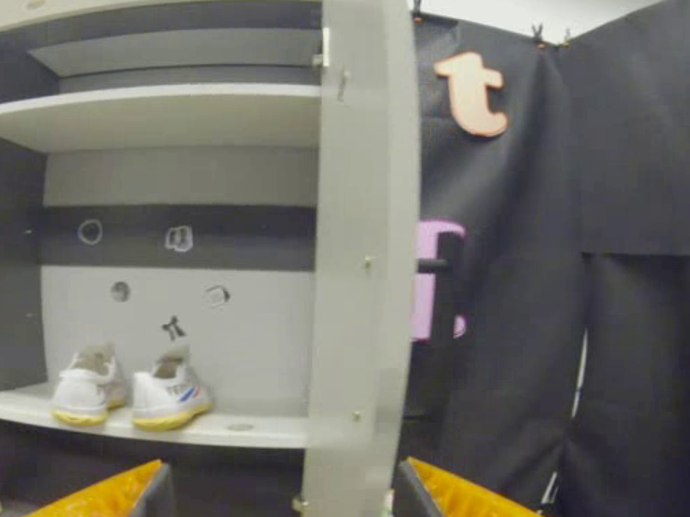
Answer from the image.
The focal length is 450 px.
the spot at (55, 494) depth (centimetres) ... 47.4
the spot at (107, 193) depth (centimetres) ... 68.0
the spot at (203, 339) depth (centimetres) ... 71.3
